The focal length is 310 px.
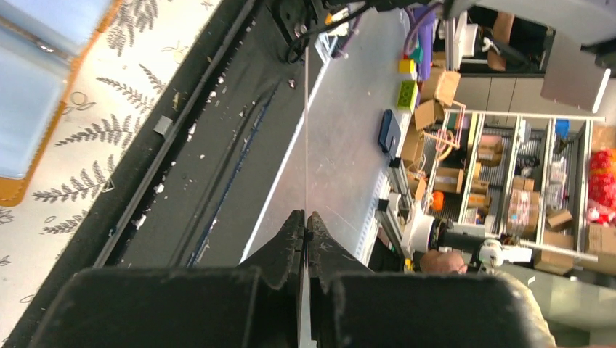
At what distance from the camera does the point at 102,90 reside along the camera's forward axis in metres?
0.180

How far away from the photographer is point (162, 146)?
22.1cm

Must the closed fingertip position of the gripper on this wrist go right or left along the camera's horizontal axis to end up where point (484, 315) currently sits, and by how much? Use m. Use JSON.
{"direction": "right", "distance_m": 0.020}

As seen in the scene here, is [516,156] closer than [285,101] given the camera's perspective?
No

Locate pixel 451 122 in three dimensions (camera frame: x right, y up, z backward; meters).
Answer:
(1.677, 0.645, -3.673)

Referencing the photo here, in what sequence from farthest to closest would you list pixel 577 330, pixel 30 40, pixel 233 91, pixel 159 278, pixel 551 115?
pixel 551 115, pixel 577 330, pixel 233 91, pixel 30 40, pixel 159 278

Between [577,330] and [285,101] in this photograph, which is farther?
[577,330]

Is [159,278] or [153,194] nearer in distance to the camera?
[159,278]

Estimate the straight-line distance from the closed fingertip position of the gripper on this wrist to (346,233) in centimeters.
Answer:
41.9

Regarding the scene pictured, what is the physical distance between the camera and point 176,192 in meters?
0.235

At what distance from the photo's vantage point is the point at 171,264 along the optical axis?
0.240m

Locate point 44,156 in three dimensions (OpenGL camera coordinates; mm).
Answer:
(-138, 11, -161)

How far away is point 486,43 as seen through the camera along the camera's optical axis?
1.240m

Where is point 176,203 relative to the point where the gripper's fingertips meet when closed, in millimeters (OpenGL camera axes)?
(-99, -1, -87)

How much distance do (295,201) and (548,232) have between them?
367.7cm

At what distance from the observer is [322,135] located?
16.65 inches

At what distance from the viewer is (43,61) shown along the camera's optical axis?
0.147 meters

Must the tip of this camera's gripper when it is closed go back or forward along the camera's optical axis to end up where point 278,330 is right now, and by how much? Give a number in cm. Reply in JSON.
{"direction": "back", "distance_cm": 9.3}

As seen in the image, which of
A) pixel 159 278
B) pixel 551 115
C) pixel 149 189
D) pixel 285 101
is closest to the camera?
pixel 159 278

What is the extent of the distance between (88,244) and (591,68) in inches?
41.59

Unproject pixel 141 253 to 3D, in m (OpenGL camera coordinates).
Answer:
(-0.118, -0.053, -0.218)

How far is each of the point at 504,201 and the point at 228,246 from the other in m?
3.655

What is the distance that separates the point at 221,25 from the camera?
0.823ft

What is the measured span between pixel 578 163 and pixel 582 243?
891mm

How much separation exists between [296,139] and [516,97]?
5080mm

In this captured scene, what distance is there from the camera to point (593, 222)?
290.7cm

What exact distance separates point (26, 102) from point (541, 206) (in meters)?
3.910
